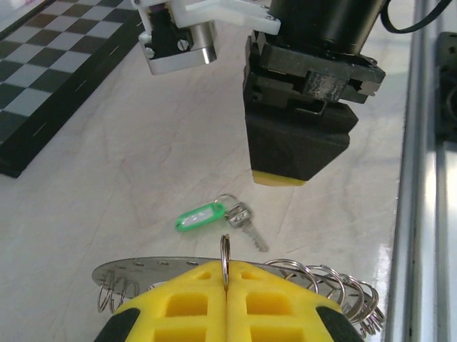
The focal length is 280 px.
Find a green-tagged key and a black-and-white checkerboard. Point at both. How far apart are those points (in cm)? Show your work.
Green-tagged key: pixel (211, 211), depth ≈ 26.5 cm
Black-and-white checkerboard: pixel (43, 53), depth ≈ 38.0 cm
Difference in the image plane ≈ 31.0 cm
Depth difference = 38.0 - 26.5 = 11.5 cm
Distance = sqrt(difference in the image plane^2 + depth difference^2) = sqrt(31.0^2 + 11.5^2) = 33.1 cm
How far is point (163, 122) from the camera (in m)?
0.343
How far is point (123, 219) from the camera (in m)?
0.273
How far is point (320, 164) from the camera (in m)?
0.161
